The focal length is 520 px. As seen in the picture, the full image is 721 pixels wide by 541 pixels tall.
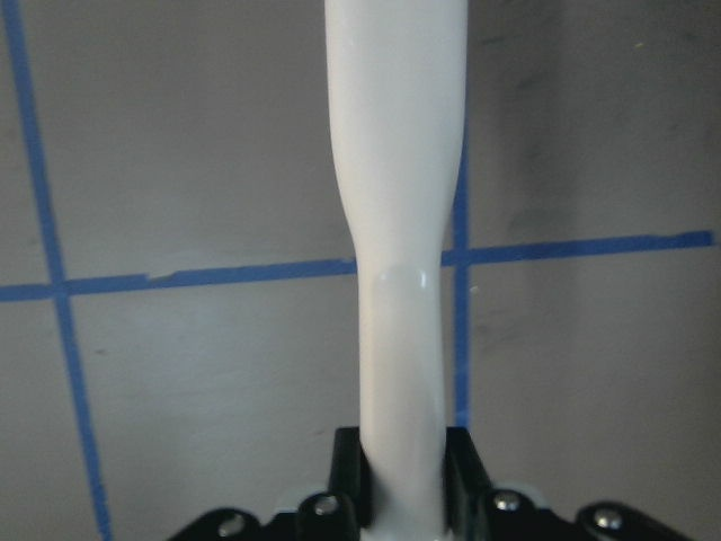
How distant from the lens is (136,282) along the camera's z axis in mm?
318

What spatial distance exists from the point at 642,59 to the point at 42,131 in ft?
1.12

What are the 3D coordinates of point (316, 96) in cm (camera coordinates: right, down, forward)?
(-2.6, -9.9, 29.4)

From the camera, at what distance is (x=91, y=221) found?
309 mm

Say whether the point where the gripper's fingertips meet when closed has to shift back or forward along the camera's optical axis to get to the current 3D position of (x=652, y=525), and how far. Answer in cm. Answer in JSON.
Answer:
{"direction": "back", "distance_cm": 5.7}

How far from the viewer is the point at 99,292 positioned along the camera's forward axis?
31.9 cm

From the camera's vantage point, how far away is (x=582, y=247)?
1.034ft

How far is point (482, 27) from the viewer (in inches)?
11.26

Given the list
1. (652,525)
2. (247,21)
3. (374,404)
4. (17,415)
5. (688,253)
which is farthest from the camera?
(17,415)

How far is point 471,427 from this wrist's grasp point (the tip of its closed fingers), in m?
0.20

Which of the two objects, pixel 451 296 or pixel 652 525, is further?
pixel 451 296

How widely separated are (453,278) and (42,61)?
0.26 m

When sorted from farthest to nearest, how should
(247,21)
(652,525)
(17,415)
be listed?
(17,415)
(247,21)
(652,525)

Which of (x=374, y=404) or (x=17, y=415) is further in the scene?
(x=17, y=415)

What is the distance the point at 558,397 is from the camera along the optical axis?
1.110 ft

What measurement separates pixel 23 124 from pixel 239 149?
0.12 metres

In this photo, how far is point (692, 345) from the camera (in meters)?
0.33

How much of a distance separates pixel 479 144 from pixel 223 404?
0.23m

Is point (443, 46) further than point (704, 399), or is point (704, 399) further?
point (704, 399)

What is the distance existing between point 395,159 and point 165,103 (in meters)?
0.20

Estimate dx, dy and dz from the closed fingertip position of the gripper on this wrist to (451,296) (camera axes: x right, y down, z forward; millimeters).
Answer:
(43, -43, 162)

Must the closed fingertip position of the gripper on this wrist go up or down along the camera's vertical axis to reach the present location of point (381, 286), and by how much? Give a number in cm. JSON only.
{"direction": "up", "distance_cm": 5.4}

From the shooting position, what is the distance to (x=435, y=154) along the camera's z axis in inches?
5.99

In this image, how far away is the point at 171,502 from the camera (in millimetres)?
354

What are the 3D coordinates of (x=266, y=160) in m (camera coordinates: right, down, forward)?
(-0.055, -0.064, 0.301)

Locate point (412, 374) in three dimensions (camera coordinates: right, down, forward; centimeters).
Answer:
(1.4, 2.8, 14.4)

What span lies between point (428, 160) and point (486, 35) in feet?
0.57
